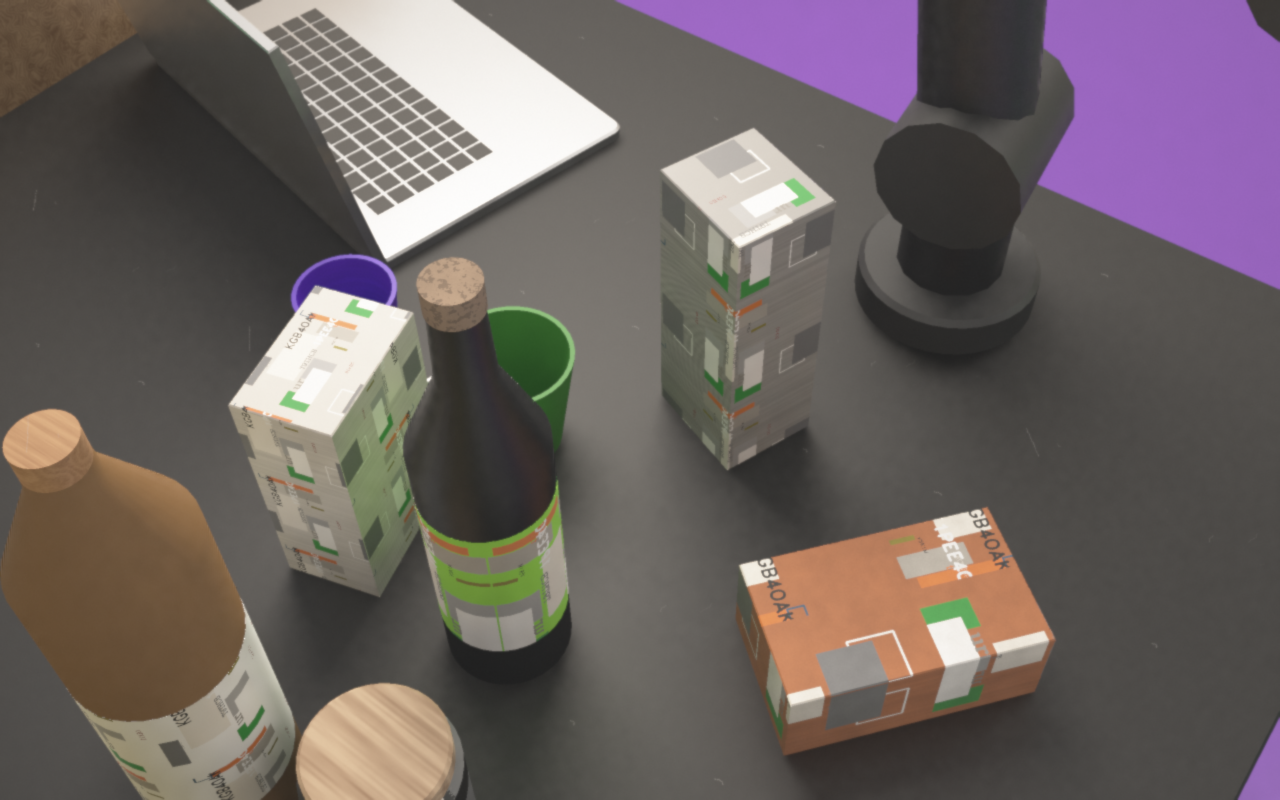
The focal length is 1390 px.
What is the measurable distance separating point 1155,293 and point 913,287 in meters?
0.190

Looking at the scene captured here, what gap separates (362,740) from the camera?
0.700 metres

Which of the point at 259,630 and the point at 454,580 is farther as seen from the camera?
the point at 259,630

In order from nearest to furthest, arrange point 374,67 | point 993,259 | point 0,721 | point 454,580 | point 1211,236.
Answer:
point 454,580 < point 0,721 < point 993,259 < point 374,67 < point 1211,236

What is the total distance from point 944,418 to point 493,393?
399 mm

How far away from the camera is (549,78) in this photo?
1176 millimetres

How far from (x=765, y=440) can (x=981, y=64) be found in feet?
0.899

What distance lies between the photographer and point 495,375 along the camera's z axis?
0.660 m

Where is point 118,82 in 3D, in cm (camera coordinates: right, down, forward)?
(-45.0, -27.4, 120.2)

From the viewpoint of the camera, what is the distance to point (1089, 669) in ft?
2.712

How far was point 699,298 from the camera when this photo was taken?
841 mm

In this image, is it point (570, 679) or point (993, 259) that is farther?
point (993, 259)

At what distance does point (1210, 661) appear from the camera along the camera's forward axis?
32.62 inches

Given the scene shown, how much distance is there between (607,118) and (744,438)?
14.10 inches

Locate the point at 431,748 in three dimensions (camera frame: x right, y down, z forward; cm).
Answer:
(-10.4, 17.4, 69.7)

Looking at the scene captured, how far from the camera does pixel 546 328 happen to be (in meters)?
0.911

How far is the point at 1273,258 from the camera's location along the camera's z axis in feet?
7.452

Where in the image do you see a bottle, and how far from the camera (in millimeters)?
[485,491], 681 millimeters
